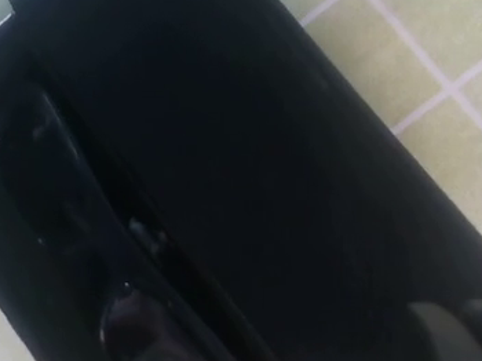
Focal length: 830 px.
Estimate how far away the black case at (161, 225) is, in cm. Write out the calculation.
True size ~ 12.8 cm
Endpoints: (25, 341), (339, 74)
Size in pixels = sqrt((339 - 25)**2 + (341 - 74)**2) = 412 px
Distance from the camera = focal length * true size / size in pixels = 830 * 12.8 / 412 = 25.8 cm
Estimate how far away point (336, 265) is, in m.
0.234
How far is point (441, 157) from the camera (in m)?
0.280
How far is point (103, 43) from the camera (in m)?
0.264
